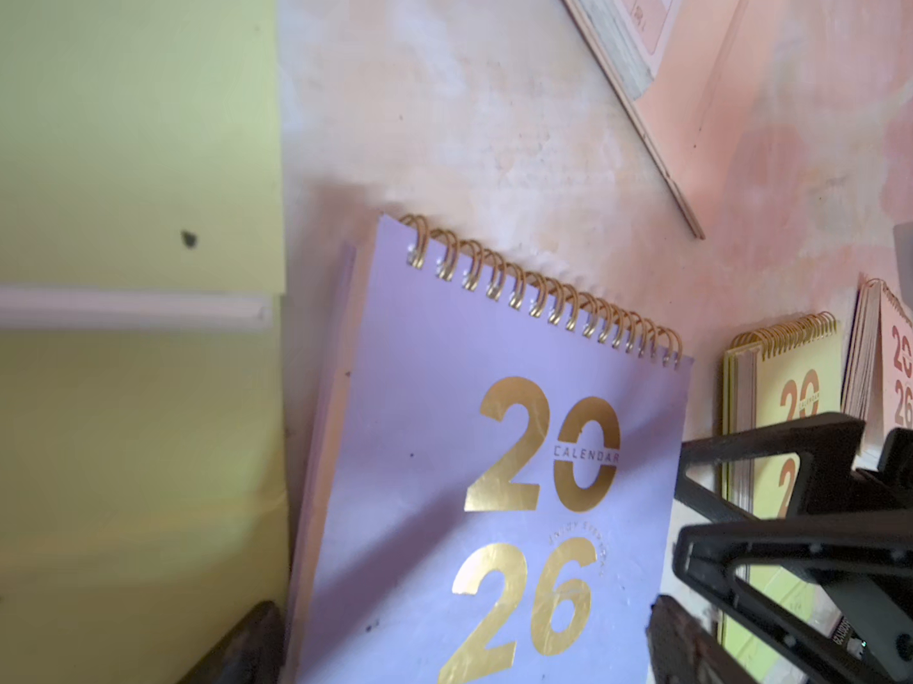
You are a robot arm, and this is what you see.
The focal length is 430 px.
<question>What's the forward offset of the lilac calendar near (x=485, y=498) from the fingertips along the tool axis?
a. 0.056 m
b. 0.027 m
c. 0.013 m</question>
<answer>b</answer>
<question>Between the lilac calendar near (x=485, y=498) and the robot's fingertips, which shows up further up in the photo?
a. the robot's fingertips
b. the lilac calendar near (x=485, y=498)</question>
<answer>b</answer>
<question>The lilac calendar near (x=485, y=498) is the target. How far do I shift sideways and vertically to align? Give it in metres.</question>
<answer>0.007 m right, 0.008 m up.</answer>
